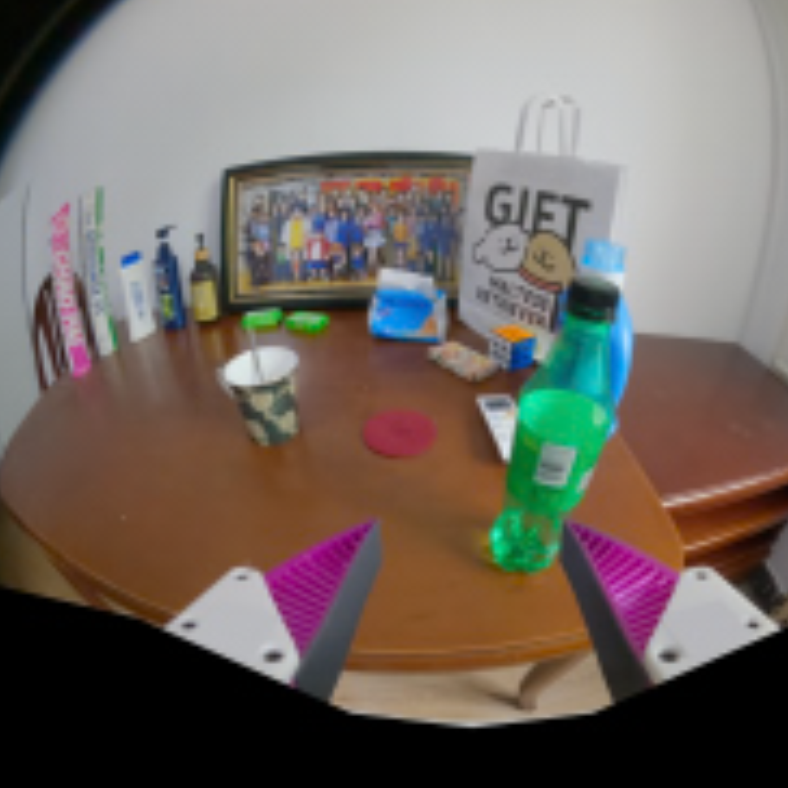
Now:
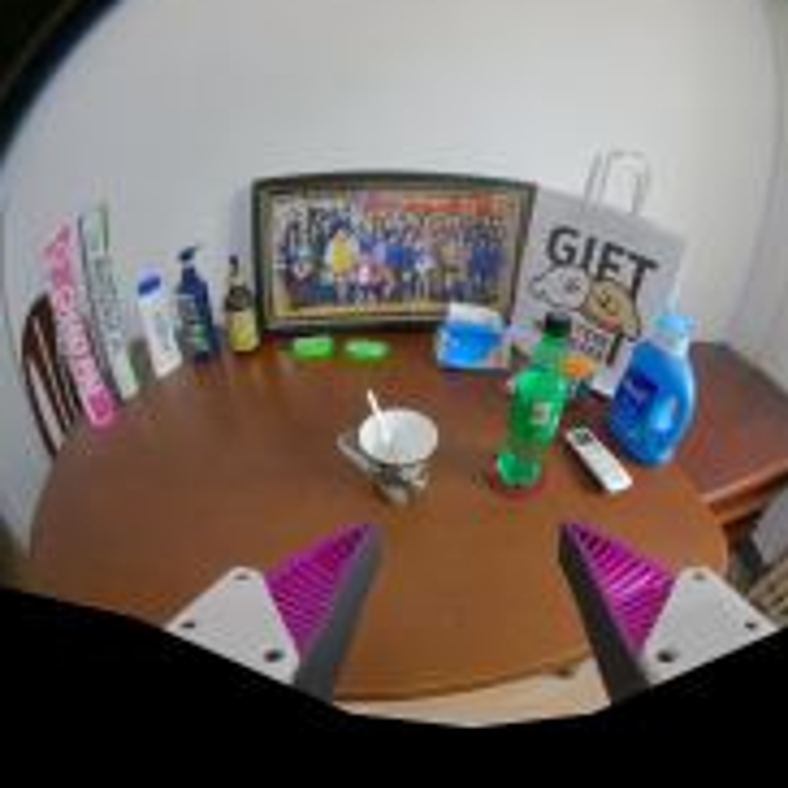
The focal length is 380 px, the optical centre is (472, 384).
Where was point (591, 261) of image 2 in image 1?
[525, 216]
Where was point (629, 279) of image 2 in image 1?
[564, 226]
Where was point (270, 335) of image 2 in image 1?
[231, 309]
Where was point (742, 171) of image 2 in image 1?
[737, 147]
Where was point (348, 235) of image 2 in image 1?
[303, 215]
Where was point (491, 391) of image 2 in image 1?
[417, 359]
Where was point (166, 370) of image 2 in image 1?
[140, 335]
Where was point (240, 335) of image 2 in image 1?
[201, 305]
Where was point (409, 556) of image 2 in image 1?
[248, 491]
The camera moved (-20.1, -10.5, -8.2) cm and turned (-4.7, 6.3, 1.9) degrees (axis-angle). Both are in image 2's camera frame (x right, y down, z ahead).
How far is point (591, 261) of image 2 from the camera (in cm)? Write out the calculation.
In image 1: (525, 216)
Lens distortion: too large to triangulate
Depth by eye ≈ 64.6 cm
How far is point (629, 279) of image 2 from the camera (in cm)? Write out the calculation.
In image 1: (564, 226)
Lens distortion: too large to triangulate
Depth by eye ≈ 60.6 cm
